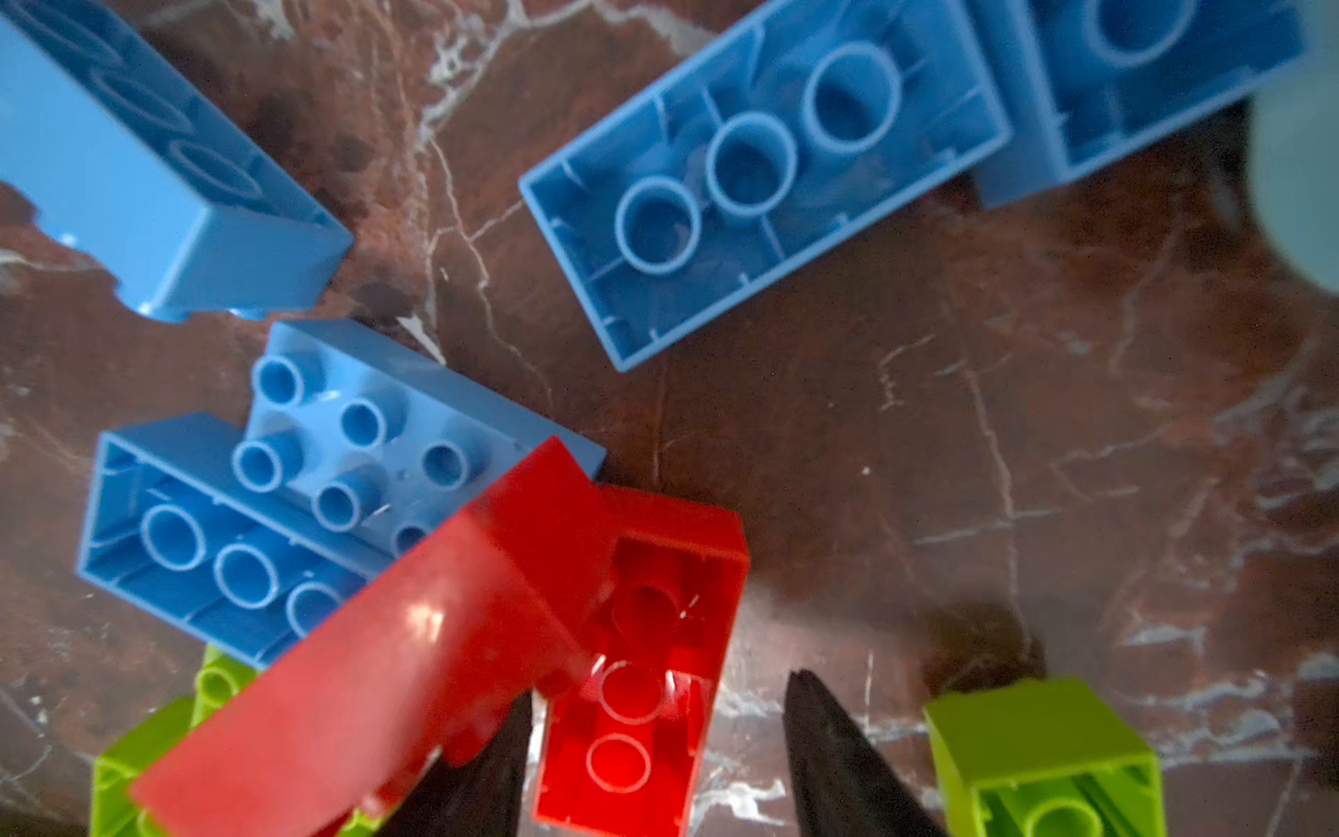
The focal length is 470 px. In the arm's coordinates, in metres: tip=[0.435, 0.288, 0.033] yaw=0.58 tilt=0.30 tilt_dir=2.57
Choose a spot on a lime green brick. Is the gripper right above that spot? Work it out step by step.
Lime green brick: at (1043, 765)
Going straight down, the gripper lands at: (646, 691)
Offset right in the image ≈ 0.074 m
Offset up in the image ≈ -0.008 m
Image right, in the arm's axes = (cos(yaw), sin(yaw)) = (cos(0.58), sin(0.58)) = (0.836, 0.548)
Image up, in the arm's axes = (-sin(yaw), cos(yaw)) = (-0.548, 0.836)
Move = offset right × image right + offset up × image up = 0.074 × (0.836, 0.548) + (-0.008) × (-0.548, 0.836) = (0.066, 0.034) m
Goal = tip + move = (0.435, 0.288) + (0.066, 0.034) = (0.501, 0.322) m
Distance to move = √(0.066² + 0.034²) = 0.074 m
Lined up (within 0.02 m)? 0.074 ≥ 0.02, so no
